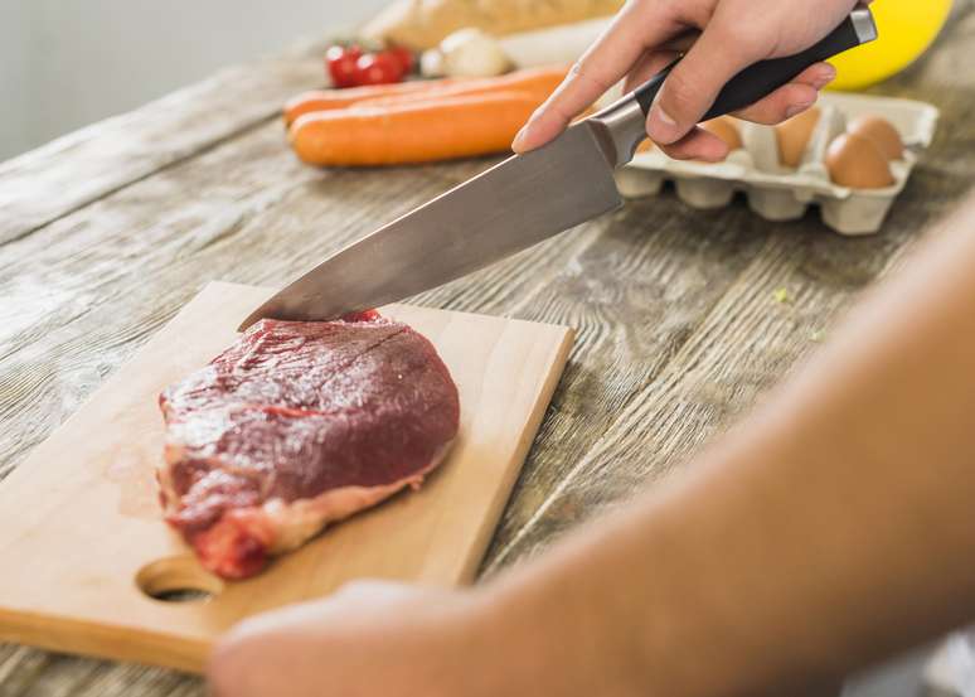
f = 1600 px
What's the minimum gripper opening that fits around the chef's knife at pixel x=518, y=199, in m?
Approximately 0.041 metres.

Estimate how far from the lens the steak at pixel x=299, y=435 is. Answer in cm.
Approximately 69.5 centimetres.

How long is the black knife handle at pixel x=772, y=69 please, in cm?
Approximately 12.5 centimetres.

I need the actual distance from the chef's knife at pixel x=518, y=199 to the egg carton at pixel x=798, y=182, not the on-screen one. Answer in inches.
Approximately 8.2 inches.

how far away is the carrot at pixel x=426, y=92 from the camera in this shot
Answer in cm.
Approximately 109.2 centimetres.

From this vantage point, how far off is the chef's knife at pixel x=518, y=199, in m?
Approximately 0.777 metres.

